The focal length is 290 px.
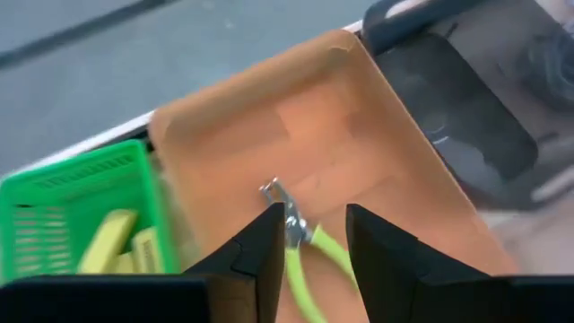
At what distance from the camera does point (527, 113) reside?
0.939 feet

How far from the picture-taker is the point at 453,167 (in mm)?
277

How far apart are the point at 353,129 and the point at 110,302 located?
28.4 centimetres

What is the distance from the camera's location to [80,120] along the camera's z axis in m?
1.095

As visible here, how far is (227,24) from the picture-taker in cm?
126.4

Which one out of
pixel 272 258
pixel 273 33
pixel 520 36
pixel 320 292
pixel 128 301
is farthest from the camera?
pixel 273 33

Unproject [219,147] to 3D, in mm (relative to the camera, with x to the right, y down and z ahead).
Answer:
(-74, -18, 307)

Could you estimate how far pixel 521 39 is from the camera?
0.323 metres

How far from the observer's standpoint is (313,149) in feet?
0.968

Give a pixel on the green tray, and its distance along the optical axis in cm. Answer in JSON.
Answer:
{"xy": [54, 206], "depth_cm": 25.9}

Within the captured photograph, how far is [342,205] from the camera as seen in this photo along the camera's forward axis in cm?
28.0

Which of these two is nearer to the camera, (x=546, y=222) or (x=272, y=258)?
(x=272, y=258)

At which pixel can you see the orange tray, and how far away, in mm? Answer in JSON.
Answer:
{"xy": [296, 126], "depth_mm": 303}

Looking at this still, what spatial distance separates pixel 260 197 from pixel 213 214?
5.0 centimetres

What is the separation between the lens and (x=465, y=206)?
10.11 inches

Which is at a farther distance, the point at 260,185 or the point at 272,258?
the point at 260,185

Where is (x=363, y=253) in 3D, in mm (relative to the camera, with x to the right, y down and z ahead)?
(22, 26, 87)

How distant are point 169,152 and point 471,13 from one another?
370 mm

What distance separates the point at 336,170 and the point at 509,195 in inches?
6.28
